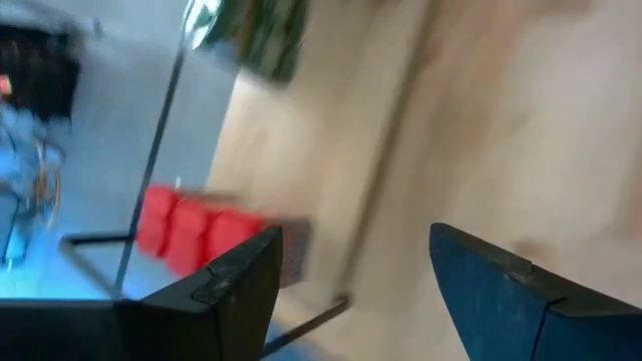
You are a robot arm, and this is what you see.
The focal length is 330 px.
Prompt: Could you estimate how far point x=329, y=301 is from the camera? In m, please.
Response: ~0.29 m.

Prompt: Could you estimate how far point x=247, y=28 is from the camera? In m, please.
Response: ~0.27 m.

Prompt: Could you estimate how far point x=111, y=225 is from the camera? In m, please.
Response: ~2.03 m.

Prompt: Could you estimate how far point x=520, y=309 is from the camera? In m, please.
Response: ~0.06 m.

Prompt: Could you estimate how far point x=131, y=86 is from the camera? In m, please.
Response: ~2.07 m.

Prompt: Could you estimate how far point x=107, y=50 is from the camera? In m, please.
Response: ~2.28 m.

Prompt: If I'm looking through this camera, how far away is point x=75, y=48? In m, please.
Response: ~2.54 m.

